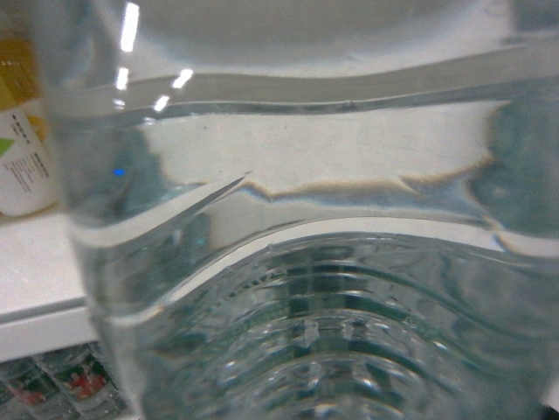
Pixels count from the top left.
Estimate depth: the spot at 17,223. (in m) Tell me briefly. Roughly 0.346 metres.
